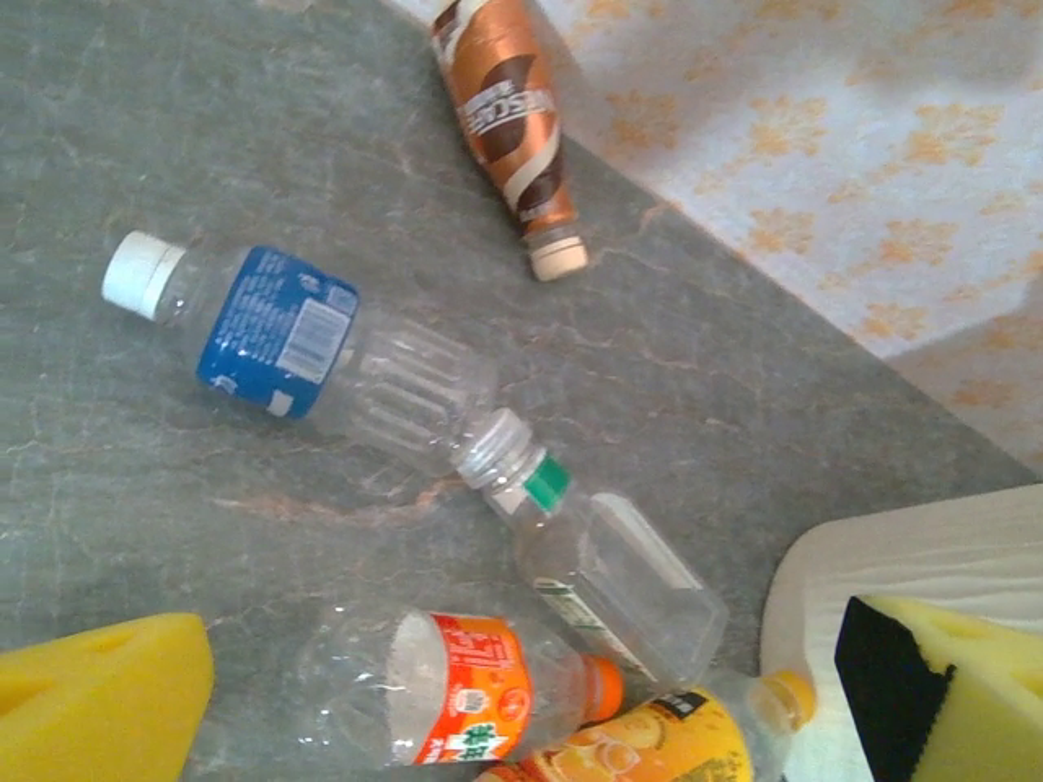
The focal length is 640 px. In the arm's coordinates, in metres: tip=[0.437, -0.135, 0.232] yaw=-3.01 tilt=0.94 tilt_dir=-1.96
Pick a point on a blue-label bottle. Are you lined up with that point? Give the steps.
Blue-label bottle: at (310, 351)
Spot straight below the gripper: (240, 616)
Error right in the image: about 0.003 m
Error up in the image: about 0.098 m
Image right, in the arm's axes = (cos(yaw), sin(yaw)) = (cos(-3.01), sin(-3.01)) = (-0.991, -0.131)
Image up, in the arm's axes = (-sin(yaw), cos(yaw)) = (0.131, -0.991)
Move = error right * image right + error up * image up = 0.003 * (-0.991, -0.131) + 0.098 * (0.131, -0.991) = (0.010, -0.098) m
Goal = tip + move = (0.437, -0.135) + (0.010, -0.098) = (0.447, -0.233) m
Length of the move = sqrt(0.010^2 + (-0.098)^2) = 0.099 m
Lined up (within 0.02 m)? 0.099 >= 0.02, so no
